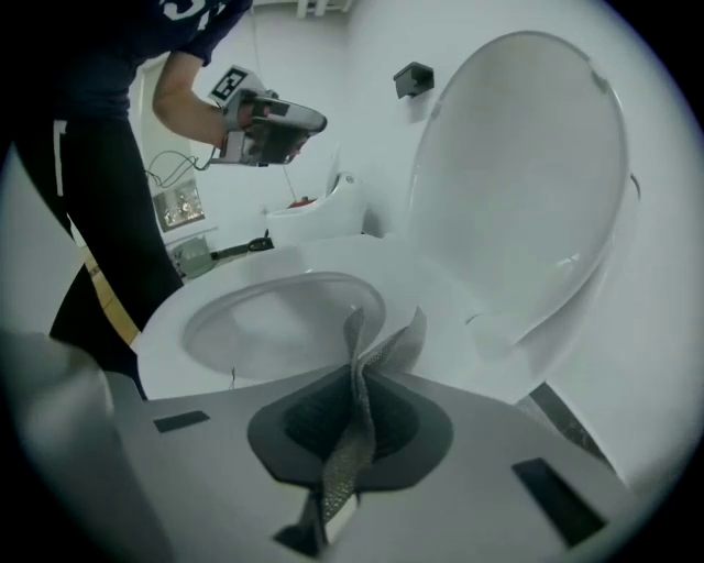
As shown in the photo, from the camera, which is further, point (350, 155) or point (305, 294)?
point (350, 155)

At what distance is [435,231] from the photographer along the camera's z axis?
0.967ft

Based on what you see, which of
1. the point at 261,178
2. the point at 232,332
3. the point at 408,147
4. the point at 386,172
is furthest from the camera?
the point at 261,178

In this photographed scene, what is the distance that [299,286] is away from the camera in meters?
0.329

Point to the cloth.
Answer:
(354,434)

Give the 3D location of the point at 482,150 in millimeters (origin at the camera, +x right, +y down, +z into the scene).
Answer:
(188, -198, 172)

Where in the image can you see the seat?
[166,320]

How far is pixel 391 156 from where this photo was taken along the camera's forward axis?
906 millimetres

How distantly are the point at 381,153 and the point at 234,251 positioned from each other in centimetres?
166.1

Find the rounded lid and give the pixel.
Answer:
(528, 166)

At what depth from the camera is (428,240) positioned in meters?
0.314

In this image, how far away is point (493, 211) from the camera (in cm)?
17.9

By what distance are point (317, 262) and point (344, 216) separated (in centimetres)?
73.3

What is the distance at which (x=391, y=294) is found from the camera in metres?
0.244

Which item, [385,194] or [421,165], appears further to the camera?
[385,194]

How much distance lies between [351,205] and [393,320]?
895 mm

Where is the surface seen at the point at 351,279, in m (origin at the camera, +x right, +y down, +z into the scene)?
(-0.008, -0.006, 0.301)

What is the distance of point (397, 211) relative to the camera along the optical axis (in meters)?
1.007

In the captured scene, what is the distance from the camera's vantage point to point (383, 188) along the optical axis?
109.6cm

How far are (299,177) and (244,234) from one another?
0.819 m
